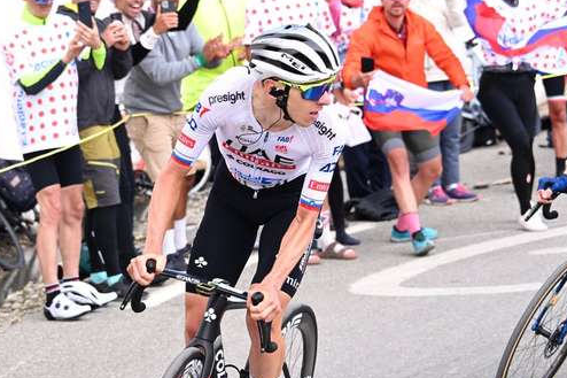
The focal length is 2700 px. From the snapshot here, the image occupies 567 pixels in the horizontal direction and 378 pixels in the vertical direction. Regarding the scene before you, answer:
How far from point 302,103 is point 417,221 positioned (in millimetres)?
11085

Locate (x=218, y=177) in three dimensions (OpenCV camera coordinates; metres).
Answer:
(-0.30, -0.05, 12.44)

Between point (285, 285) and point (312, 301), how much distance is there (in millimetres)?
7926

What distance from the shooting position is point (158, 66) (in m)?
21.5

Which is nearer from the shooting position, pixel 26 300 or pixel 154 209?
pixel 154 209

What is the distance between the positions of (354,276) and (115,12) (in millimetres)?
2771

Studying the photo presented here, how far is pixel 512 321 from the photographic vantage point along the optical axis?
1727 cm

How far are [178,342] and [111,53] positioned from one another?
349 centimetres

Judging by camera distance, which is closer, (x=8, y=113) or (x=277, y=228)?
(x=277, y=228)

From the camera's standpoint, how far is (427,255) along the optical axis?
21.9 m

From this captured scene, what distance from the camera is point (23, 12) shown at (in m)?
19.2

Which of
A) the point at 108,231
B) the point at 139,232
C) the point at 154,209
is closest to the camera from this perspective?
the point at 154,209

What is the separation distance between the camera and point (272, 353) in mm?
11260

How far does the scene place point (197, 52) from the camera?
2230 cm

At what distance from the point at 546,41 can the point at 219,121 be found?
14148 mm

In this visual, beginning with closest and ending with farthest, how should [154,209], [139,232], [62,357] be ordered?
[154,209], [62,357], [139,232]

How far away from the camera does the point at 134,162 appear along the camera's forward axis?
28.4 meters

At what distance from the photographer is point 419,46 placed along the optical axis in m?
22.6

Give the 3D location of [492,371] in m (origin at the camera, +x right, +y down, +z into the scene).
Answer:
(1.18, 1.03, 15.17)

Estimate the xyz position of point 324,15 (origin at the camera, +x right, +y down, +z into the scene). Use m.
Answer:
(0.34, -1.46, 22.73)

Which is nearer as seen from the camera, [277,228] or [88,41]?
[277,228]

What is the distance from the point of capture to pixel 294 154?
11.7 meters

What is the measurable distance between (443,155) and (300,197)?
15047mm
